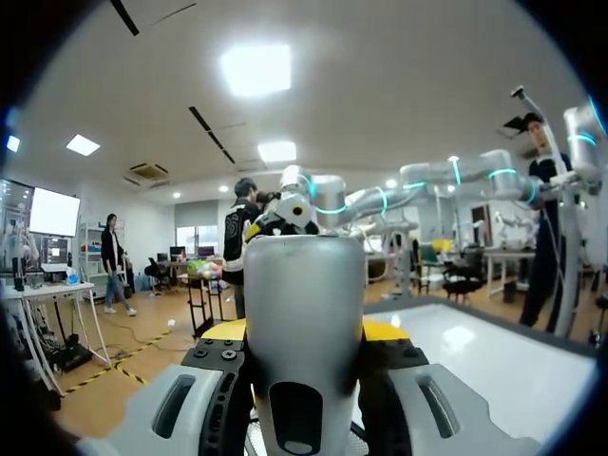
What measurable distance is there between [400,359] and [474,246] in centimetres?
561.1

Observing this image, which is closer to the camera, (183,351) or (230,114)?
(183,351)

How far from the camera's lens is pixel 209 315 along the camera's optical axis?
2500 mm

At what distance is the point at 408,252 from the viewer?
2136 mm

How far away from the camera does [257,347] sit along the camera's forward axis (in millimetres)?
72

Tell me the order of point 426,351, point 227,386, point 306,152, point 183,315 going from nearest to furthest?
1. point 227,386
2. point 426,351
3. point 183,315
4. point 306,152

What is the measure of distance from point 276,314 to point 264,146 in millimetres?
3285

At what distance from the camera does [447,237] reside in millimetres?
4171

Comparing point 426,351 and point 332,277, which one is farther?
point 426,351

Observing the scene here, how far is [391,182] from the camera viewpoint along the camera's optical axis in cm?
457.6

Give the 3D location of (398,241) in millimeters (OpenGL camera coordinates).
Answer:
(1042, -79, -2179)

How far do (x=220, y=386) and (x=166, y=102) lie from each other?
2.566 metres

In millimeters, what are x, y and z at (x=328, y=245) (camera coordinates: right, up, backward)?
(7, -4, -74)

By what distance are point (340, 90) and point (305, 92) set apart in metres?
0.389

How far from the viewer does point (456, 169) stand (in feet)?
1.911

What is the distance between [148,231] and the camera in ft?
12.822

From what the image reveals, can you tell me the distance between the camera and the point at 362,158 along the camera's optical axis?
3.589m
